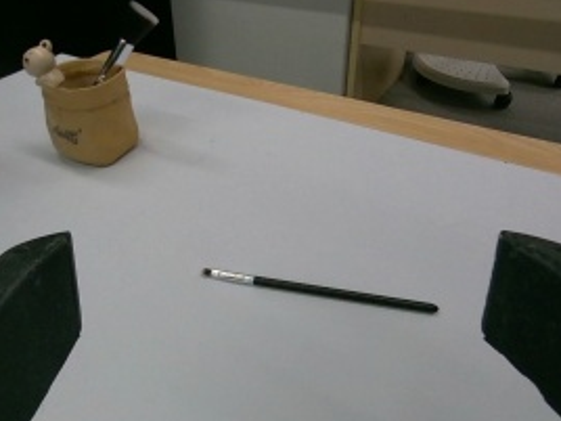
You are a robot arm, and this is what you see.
> In three-dimensional space, how far apart are point (24, 206) and point (325, 137) in cm?
28.0 centimeters
> Depth to point (325, 137), please. Answer in cm.
45.0 centimeters
> Compare the depth of point (243, 116) and point (442, 365); which is closer to the camera?
point (442, 365)
> Tell me the distance between the camera and point (411, 191). Answer in cm.
38.0 centimeters
> farther from camera: point (283, 135) or point (229, 279)?
point (283, 135)
